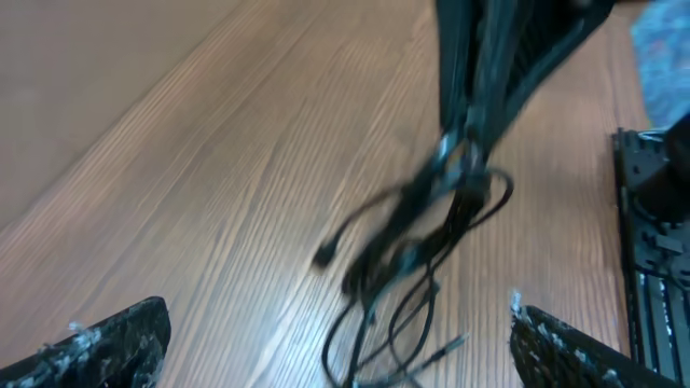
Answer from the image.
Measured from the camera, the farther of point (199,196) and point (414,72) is point (414,72).
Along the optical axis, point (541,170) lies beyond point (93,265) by 9.5 cm.
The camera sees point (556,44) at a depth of 12.8 cm.
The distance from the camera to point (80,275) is 40.8 cm.
